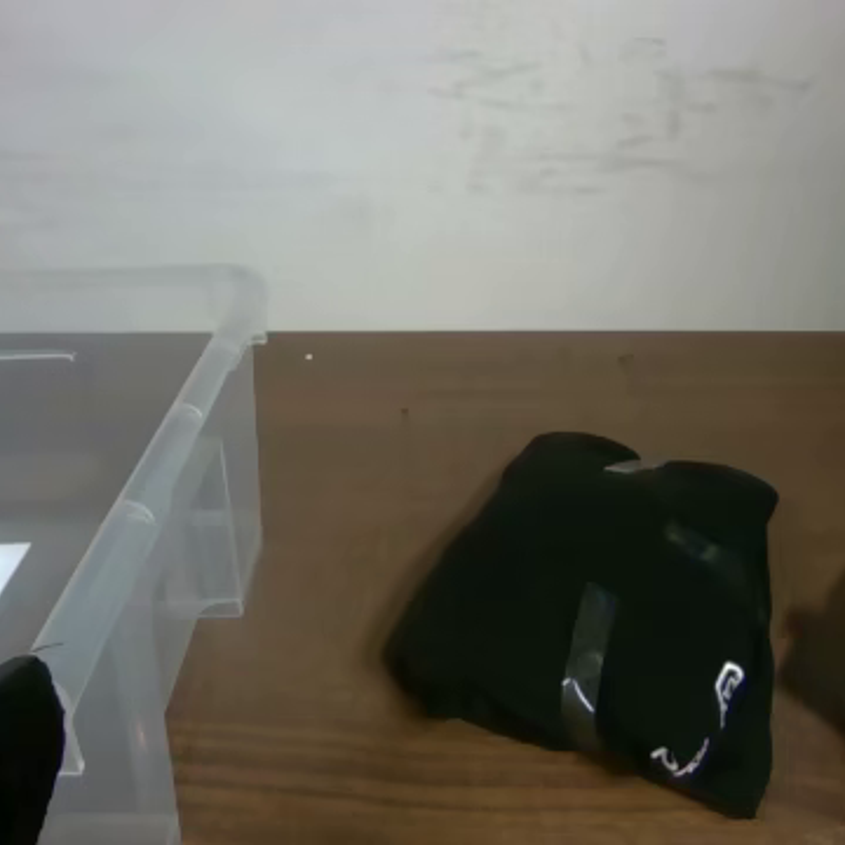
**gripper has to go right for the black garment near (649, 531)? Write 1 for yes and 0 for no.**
1

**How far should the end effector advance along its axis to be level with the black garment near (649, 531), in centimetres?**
19.1 centimetres

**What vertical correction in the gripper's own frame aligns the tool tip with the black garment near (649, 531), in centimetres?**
down by 9.8 centimetres

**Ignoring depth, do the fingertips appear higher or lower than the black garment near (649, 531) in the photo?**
lower

